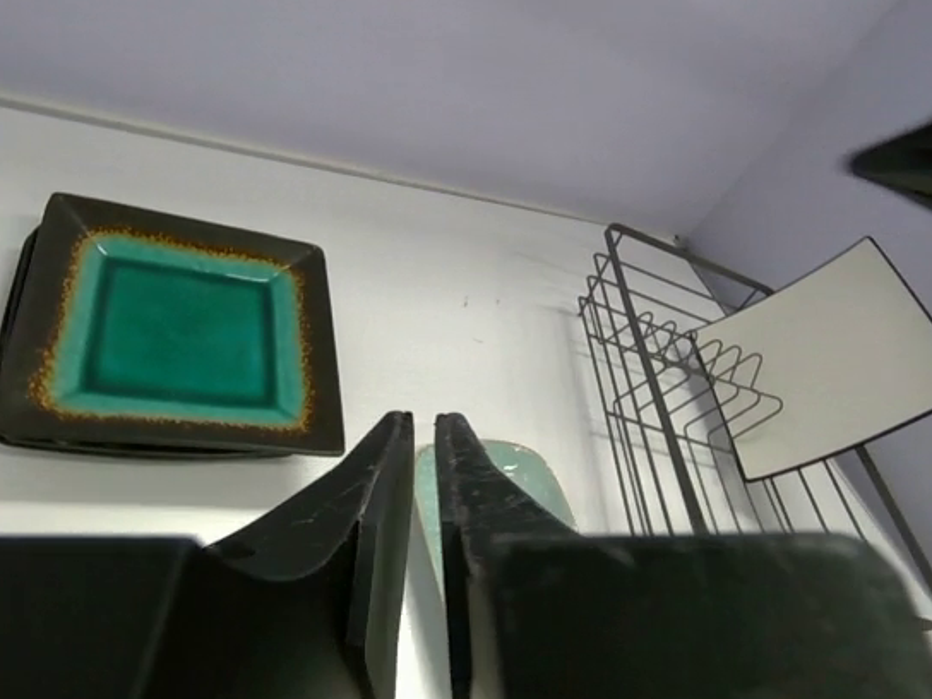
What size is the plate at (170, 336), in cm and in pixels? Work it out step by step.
Physical size ≈ 21.1 cm
Edge pixels: (4, 316), (333, 345)
Apparent size = √((333 - 4)² + (345 - 316)²) = 330 px
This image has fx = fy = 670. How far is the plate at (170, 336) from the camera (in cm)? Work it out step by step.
Distance from the camera = focal length × physical size / apparent size = 670 × 21.1 / 330 = 42.8 cm
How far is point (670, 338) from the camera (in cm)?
80.4
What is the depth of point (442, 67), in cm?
73.7
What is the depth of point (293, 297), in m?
0.519
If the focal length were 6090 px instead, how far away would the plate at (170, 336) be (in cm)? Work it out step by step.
Distance from the camera = focal length × physical size / apparent size = 6090 × 21.1 / 330 = 389.4 cm
